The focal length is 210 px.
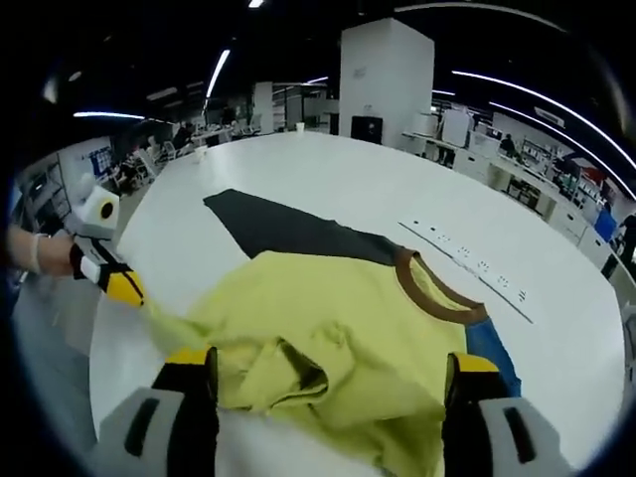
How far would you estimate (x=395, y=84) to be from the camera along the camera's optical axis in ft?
6.390

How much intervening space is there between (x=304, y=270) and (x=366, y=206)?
0.221m

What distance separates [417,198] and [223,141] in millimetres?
5332

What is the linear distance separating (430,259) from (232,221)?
13.52 inches

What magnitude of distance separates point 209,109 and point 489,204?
6.353 metres

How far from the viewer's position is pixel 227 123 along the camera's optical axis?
4.430 metres

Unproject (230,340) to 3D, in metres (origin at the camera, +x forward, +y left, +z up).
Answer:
(0.158, 0.086, -0.075)

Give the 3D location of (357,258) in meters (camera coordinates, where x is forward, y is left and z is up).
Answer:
(0.274, -0.038, -0.006)

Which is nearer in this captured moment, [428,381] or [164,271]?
[428,381]

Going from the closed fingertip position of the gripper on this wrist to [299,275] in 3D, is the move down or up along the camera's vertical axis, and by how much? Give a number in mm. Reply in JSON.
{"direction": "up", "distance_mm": 30}

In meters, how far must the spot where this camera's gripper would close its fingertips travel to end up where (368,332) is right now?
0.070

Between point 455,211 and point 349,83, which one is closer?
point 455,211

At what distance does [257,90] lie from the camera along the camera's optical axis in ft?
14.063

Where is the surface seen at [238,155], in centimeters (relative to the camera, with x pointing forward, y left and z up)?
(83.1, 41.9, 45.8)

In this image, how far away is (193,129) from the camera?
3842 mm

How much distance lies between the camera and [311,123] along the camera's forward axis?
15.300 ft

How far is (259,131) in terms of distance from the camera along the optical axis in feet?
15.852

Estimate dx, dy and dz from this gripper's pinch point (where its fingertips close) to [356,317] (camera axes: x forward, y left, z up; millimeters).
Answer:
(75, -16, -8)

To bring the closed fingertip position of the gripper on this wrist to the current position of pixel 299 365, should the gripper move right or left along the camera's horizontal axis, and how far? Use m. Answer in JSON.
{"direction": "left", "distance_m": 0.034}

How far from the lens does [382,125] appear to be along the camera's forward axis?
215.1 cm

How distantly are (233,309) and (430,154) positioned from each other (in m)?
3.269

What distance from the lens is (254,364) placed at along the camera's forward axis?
145 millimetres

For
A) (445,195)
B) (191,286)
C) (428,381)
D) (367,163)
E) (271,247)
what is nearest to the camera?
(428,381)

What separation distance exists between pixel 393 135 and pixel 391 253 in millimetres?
2589

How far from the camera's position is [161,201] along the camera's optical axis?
1.521 ft

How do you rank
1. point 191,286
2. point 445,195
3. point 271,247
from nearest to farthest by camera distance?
point 191,286
point 271,247
point 445,195
